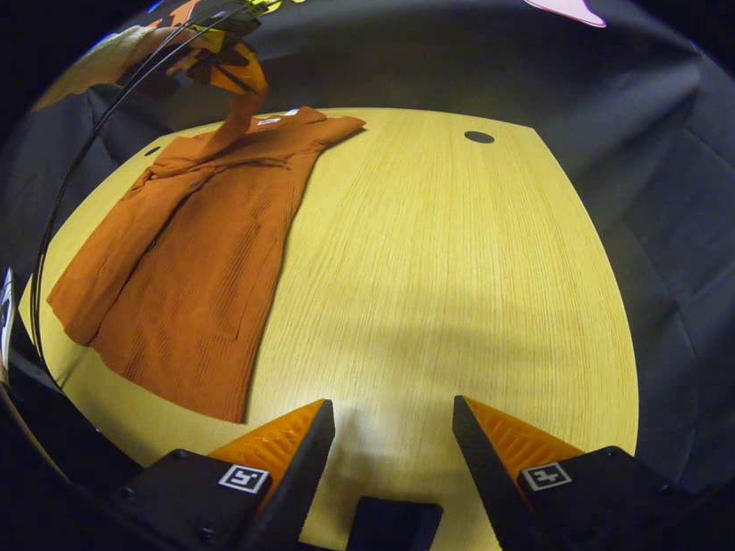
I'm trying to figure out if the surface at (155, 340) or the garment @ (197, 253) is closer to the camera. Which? The surface at (155, 340)
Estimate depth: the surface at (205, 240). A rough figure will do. ~28 cm
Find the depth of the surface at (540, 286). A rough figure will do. ~23 cm
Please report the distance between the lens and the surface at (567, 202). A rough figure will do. ~32 cm
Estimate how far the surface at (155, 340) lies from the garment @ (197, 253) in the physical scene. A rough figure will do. ~11 cm
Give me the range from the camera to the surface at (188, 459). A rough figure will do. ~6 cm
